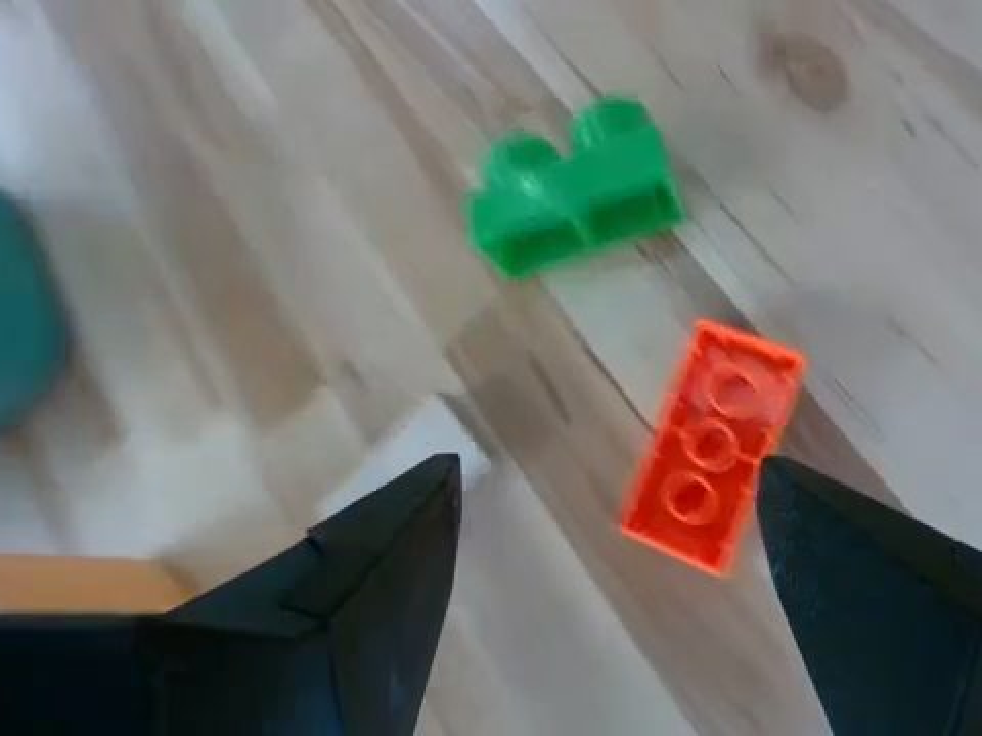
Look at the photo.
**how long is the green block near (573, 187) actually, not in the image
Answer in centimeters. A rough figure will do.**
About 6 cm

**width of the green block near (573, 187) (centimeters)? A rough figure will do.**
About 4 cm

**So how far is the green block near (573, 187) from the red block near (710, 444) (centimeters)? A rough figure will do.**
About 8 cm

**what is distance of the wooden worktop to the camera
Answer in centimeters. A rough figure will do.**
About 19 cm

